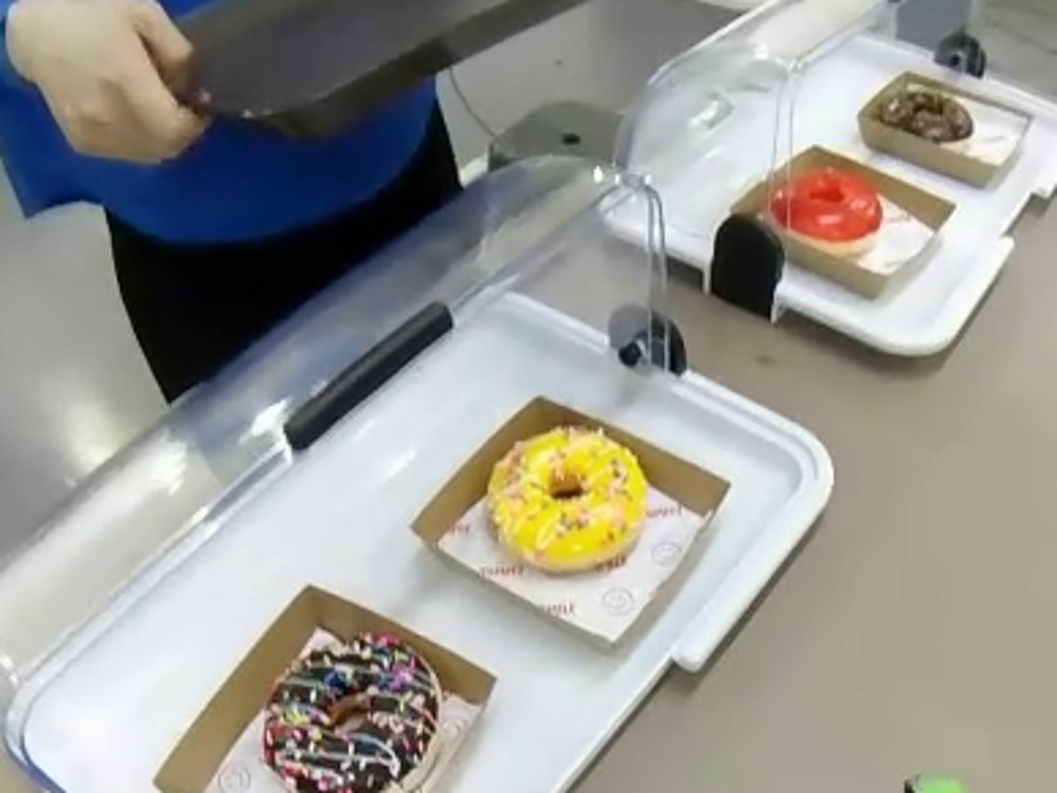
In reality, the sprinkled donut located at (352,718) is 95 mm wide.
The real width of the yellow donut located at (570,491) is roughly 91 mm.
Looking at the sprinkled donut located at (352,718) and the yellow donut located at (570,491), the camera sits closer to the sprinkled donut.
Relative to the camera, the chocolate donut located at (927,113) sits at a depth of 843 mm.
